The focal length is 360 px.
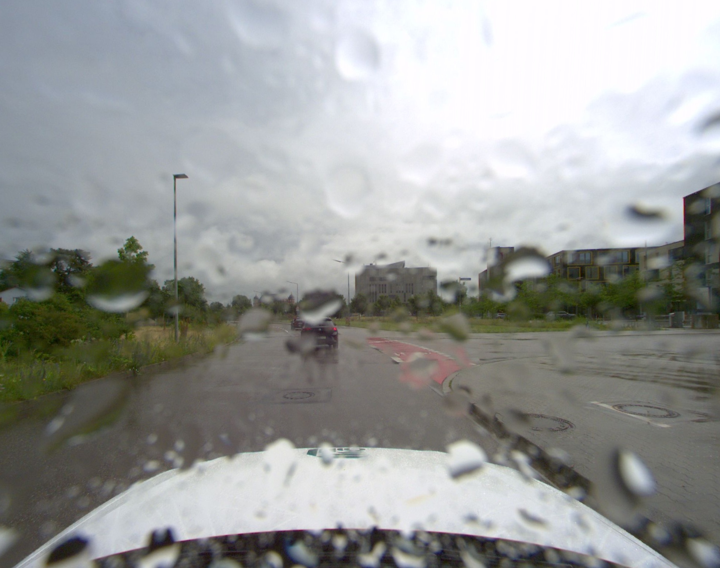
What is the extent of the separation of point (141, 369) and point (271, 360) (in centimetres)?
402

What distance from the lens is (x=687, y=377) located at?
7.86 m

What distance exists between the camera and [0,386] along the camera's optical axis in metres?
5.76

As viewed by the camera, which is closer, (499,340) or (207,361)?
(207,361)

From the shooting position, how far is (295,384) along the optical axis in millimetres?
7809

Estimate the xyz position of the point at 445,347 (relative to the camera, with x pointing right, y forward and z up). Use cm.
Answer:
(379, 1634, -286)

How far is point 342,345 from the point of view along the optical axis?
16.1m

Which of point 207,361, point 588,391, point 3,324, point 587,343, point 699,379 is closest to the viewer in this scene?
point 588,391

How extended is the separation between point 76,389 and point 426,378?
785 centimetres

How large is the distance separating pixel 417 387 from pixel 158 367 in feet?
28.9

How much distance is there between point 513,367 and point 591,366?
200 cm

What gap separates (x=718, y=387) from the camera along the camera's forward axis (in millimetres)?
6625

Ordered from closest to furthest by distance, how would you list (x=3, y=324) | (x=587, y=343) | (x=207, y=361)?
1. (x=3, y=324)
2. (x=207, y=361)
3. (x=587, y=343)

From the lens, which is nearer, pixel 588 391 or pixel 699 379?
pixel 588 391

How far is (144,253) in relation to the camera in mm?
17402

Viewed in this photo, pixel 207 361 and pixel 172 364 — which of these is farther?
pixel 207 361

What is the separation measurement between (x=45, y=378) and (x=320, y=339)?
10403mm

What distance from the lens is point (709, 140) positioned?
2.14 m

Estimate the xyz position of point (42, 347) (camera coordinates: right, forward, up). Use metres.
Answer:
(-10.03, 10.31, -1.96)

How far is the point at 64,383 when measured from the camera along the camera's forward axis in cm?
699

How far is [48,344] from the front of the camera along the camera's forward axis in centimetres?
1017

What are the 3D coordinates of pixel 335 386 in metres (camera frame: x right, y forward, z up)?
(-0.56, 7.50, -2.19)

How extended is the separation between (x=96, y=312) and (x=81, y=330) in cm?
345
